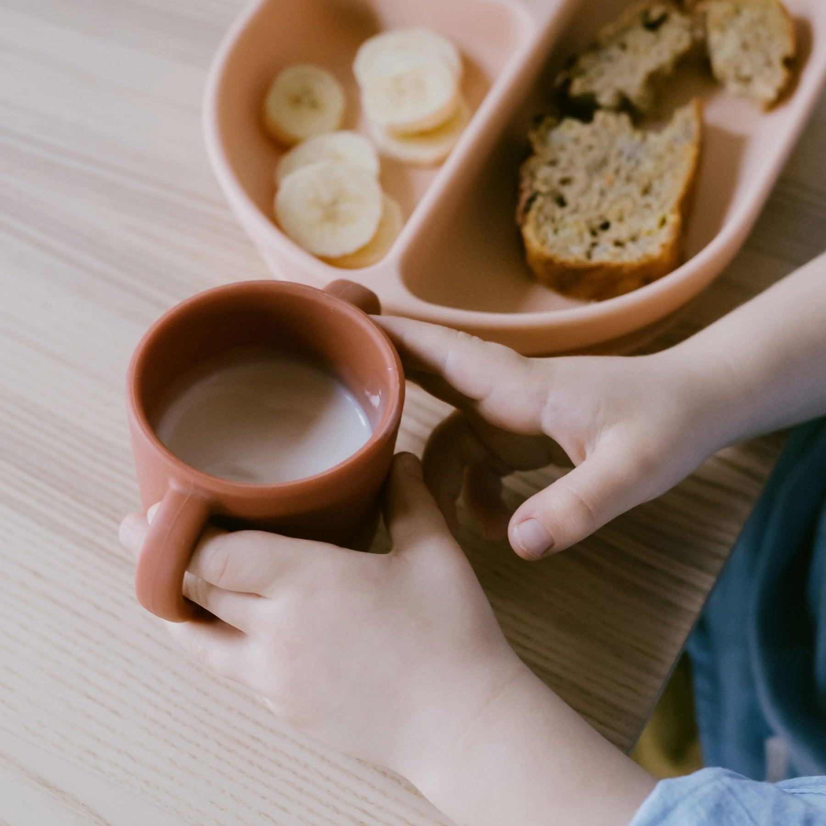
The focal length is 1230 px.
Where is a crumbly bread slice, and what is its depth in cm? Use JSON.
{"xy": [608, 201], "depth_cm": 40.8}
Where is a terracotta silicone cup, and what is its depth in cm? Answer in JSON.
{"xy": [258, 504], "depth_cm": 26.9}
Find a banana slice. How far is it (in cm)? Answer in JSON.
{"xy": [405, 46], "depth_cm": 44.3}
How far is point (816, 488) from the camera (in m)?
0.408
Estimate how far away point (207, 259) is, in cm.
39.7
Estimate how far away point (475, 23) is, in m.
0.447
